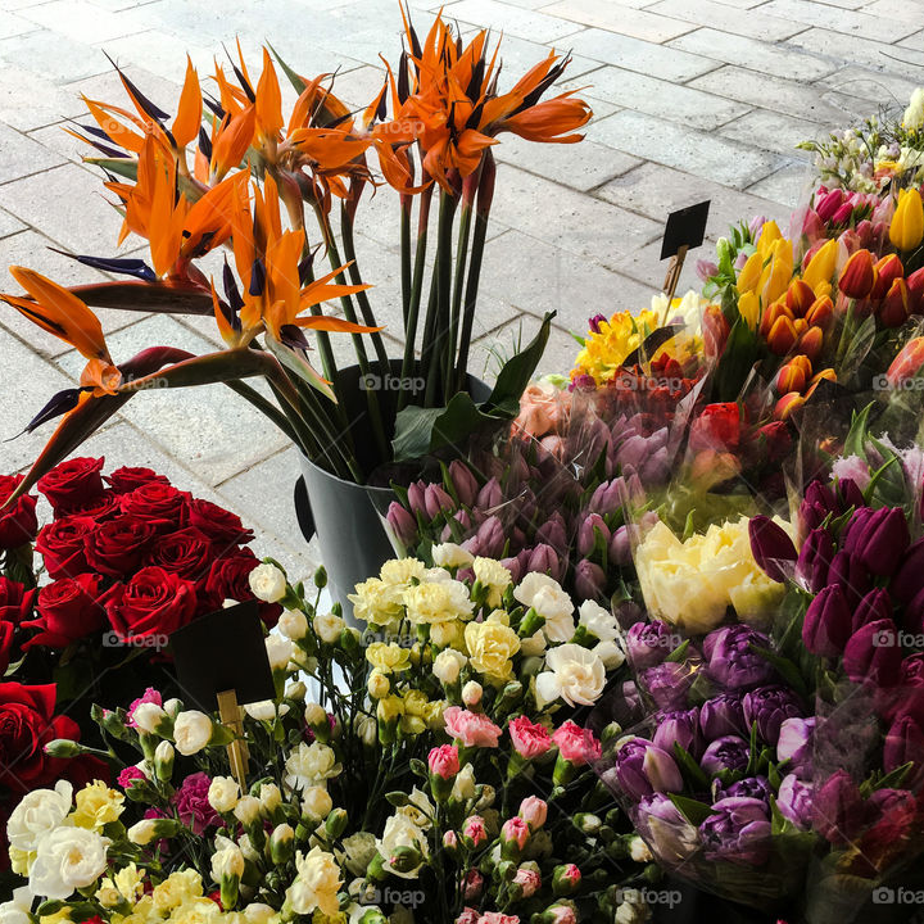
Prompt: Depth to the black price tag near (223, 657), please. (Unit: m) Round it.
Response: 1.01 m

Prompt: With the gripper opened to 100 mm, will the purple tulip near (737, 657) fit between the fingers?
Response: yes

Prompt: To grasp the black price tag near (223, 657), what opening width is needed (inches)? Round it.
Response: 3 in

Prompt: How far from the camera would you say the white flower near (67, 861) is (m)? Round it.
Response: 0.96 m

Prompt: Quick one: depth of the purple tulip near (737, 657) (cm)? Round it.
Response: 101 cm

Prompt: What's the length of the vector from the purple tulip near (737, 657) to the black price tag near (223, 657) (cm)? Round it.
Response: 36 cm

